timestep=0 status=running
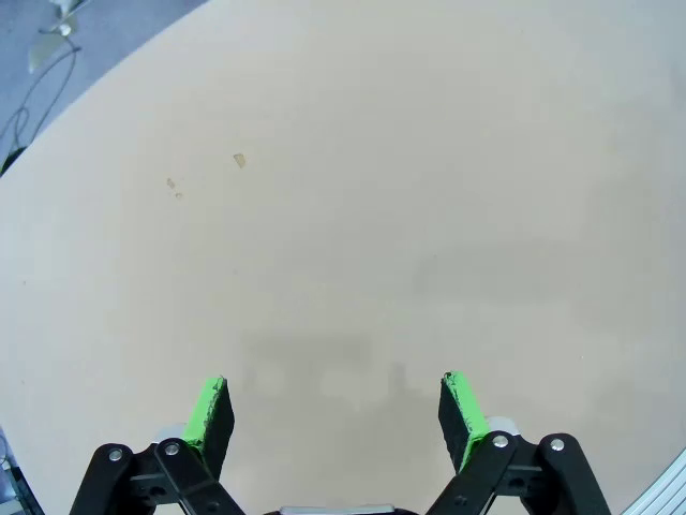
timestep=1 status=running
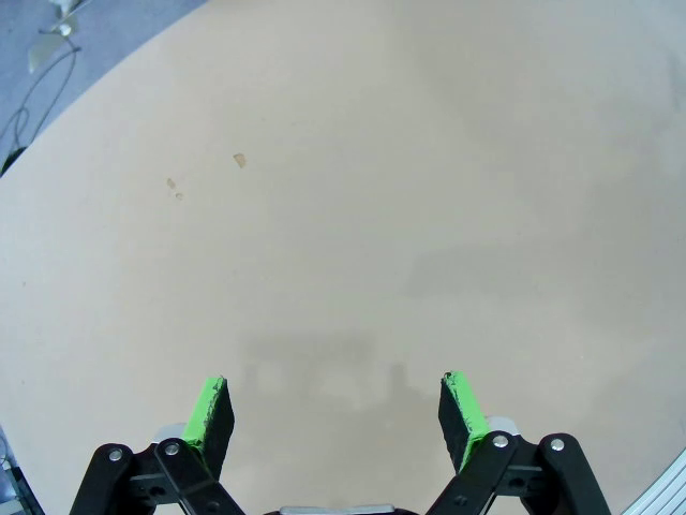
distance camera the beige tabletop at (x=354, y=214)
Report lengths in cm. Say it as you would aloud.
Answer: Twenty-six centimetres
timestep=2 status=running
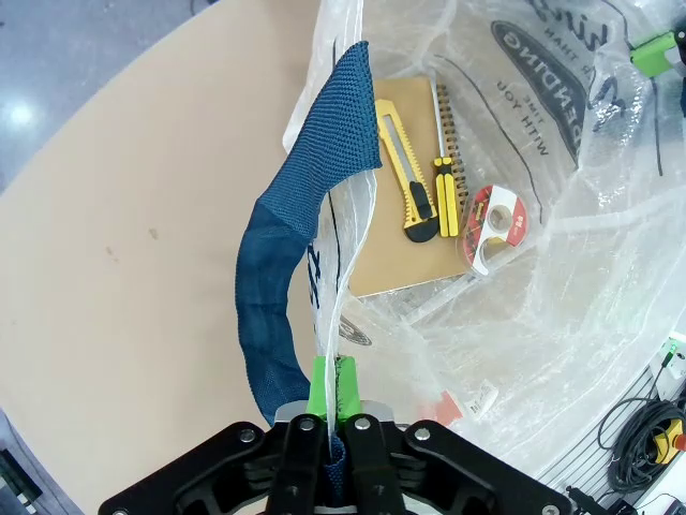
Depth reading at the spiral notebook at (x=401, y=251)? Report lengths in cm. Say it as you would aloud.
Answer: Thirty-six centimetres
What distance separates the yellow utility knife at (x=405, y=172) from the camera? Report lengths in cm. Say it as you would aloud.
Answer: Thirty-five centimetres
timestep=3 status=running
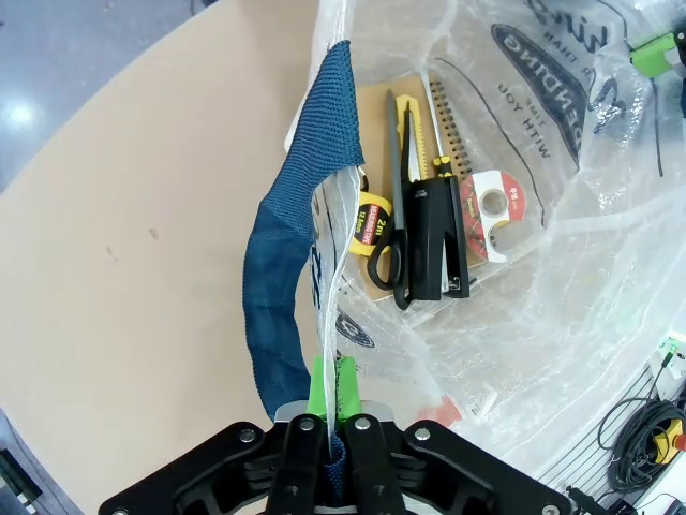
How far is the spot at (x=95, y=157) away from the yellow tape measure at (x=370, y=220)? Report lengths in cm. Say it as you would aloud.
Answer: Thirty-two centimetres
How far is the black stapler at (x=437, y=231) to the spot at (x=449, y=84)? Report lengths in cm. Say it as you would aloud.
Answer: Sixteen centimetres
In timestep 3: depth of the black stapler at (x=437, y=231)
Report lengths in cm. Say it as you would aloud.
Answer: Thirty-three centimetres
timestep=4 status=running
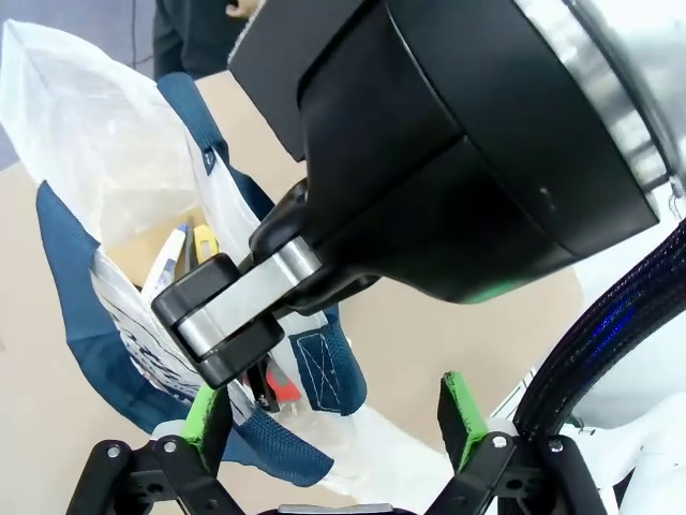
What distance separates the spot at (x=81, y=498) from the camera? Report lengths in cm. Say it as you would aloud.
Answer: Six centimetres
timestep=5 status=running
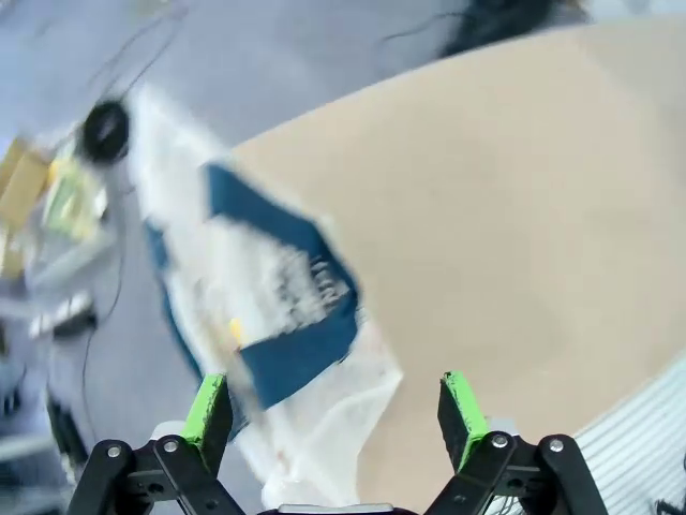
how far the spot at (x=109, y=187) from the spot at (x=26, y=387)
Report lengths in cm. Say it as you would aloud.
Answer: One hundred twenty-five centimetres
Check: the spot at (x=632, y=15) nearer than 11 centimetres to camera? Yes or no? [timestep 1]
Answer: No
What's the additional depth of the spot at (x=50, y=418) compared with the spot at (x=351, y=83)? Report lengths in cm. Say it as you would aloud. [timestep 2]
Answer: Twenty-eight centimetres
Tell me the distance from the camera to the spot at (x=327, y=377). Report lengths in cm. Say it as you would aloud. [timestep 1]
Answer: Twenty-five centimetres
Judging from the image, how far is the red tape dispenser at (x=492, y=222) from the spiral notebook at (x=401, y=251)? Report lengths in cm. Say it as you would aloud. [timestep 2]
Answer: Nine centimetres
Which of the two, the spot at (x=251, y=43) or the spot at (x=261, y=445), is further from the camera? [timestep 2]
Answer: The spot at (x=251, y=43)
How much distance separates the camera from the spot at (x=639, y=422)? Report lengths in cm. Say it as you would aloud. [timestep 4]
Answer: Forty-nine centimetres
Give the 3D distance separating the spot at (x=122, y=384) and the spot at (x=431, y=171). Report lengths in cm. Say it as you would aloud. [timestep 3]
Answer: Forty-one centimetres
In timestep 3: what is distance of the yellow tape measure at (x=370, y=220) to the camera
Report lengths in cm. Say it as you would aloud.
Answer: Thirty-four centimetres
